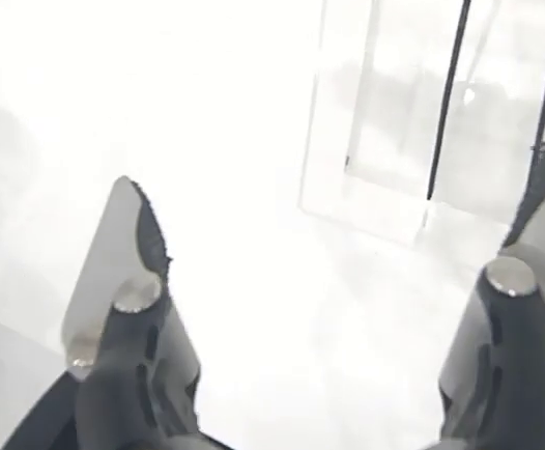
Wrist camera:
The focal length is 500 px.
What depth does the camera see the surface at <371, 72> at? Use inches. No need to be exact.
7
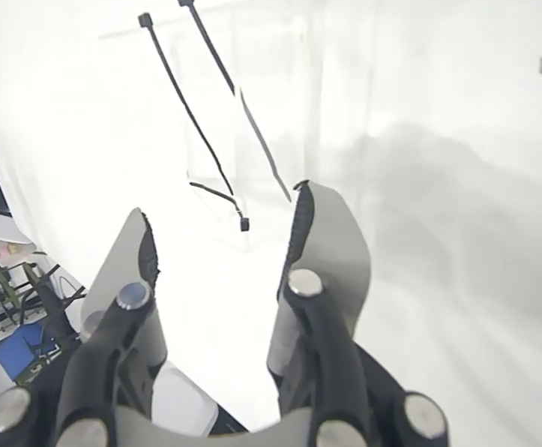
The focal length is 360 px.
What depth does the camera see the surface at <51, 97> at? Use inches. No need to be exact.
12
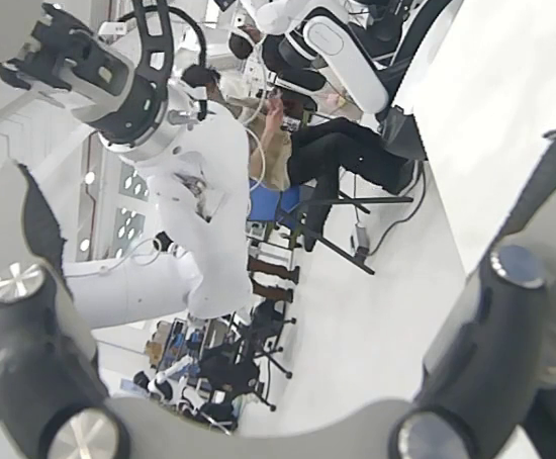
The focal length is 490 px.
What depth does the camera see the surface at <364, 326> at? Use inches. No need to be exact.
107
